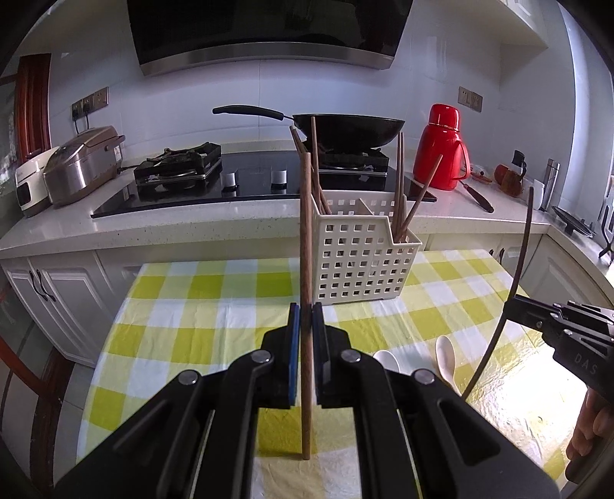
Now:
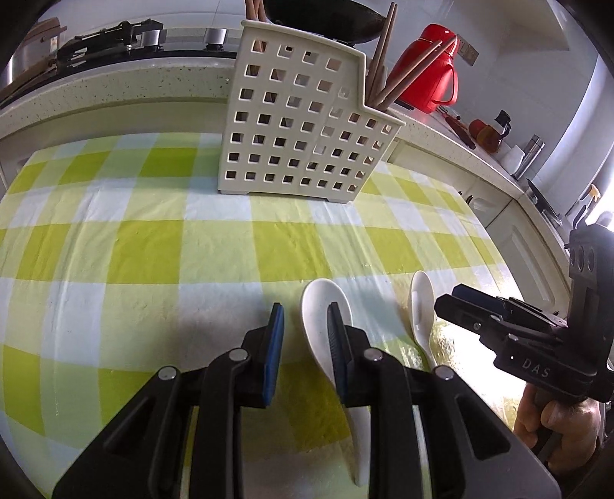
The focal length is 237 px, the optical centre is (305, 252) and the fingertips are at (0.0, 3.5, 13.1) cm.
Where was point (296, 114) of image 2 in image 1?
[355, 258]
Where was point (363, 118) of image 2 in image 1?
[394, 249]
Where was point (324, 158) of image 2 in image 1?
[375, 277]
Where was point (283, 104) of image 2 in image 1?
[347, 255]
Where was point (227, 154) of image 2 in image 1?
[319, 285]
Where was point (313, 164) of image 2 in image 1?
[370, 281]
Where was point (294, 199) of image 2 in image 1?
[361, 303]
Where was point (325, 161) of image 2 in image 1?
[377, 278]
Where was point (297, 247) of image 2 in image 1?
[367, 334]
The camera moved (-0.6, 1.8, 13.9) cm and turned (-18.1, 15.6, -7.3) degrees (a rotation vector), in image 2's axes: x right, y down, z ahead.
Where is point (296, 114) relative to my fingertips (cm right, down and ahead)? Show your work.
In image 1: (355, 258)
Lens distortion: too large to triangulate
Estimated depth ≈ 15.1 cm
Right of the camera ≈ -0.7 cm
Down from the camera ≈ -10.0 cm
Offset = (right, down, depth) − fingertips = (-0.7, -10.0, 15.1) − (0.0, 3.5, 13.1) = (-0.7, -13.5, 2.0) cm
If I closed now, would that point be between the fingertips? no
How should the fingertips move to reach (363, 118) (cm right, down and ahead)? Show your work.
In image 1: (394, 249)
Lens distortion: too large to triangulate
Estimated depth ≈ 16.2 cm
Right of the camera ≈ 4.6 cm
Down from the camera ≈ -10.6 cm
Offset = (right, down, depth) − fingertips = (4.6, -10.6, 16.2) − (0.0, 3.5, 13.1) = (4.6, -14.1, 3.1) cm
If I closed now, would that point be between the fingertips? no
